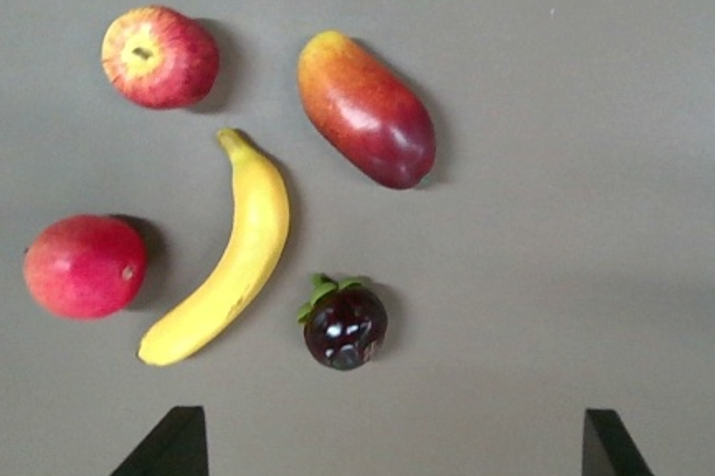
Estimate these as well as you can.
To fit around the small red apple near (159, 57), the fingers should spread 2.9 inches.
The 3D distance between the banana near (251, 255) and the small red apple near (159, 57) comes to 5.8 inches.
